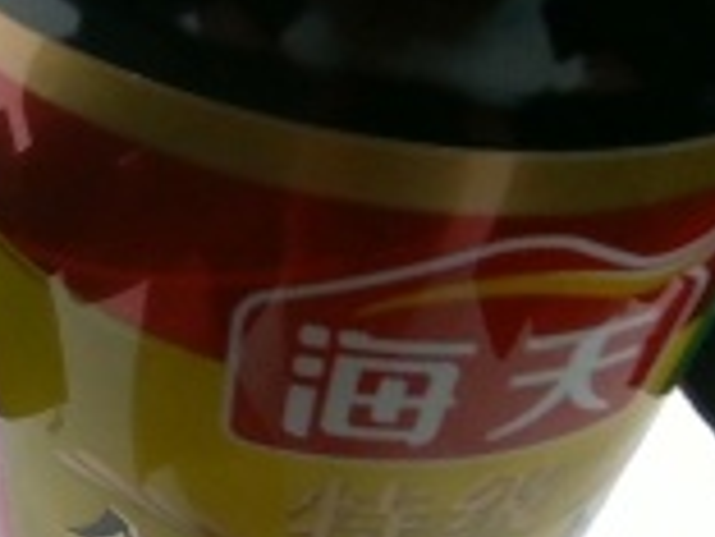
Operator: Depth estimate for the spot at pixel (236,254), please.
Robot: 6.0 cm.
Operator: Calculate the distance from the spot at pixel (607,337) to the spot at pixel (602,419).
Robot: 1.0 cm.
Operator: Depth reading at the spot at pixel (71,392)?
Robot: 7.2 cm.
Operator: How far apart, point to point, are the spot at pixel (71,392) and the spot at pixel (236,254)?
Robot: 2.1 cm.
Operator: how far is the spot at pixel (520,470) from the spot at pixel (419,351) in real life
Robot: 1.7 cm.
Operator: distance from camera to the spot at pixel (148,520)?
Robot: 7.8 cm.
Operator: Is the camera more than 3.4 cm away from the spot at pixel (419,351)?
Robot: Yep.
